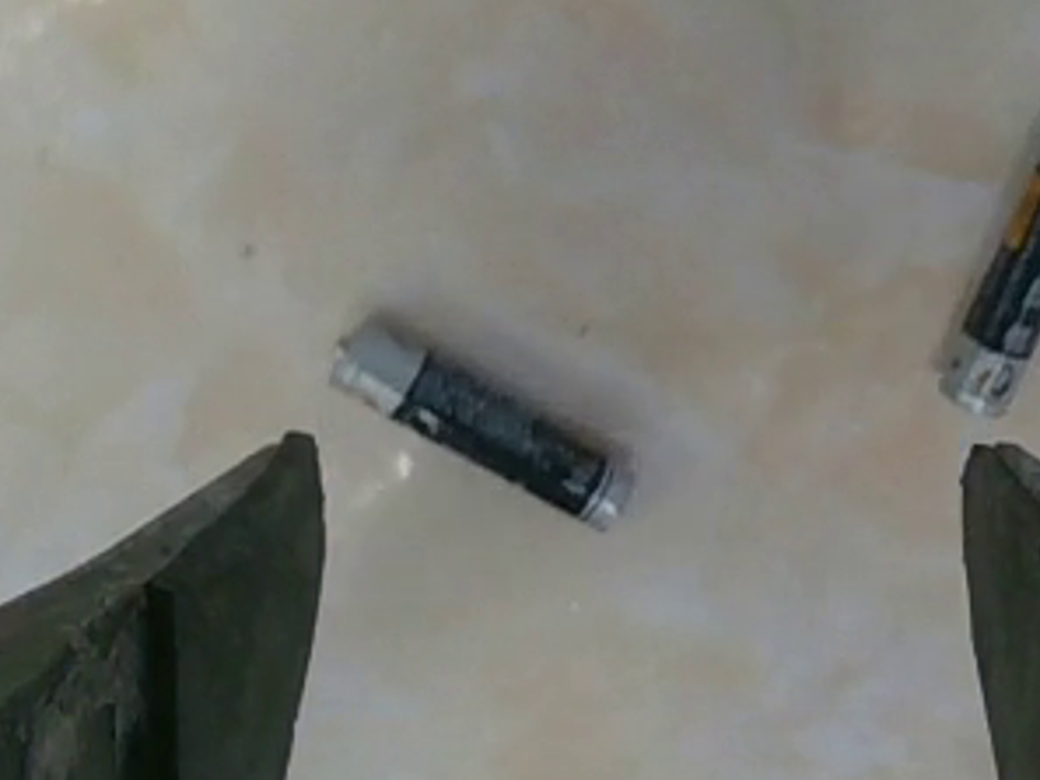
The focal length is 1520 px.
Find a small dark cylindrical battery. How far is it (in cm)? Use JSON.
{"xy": [425, 390], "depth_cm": 20.2}
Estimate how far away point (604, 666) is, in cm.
22.1
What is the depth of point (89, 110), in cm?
19.1
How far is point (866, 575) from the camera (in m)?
0.22
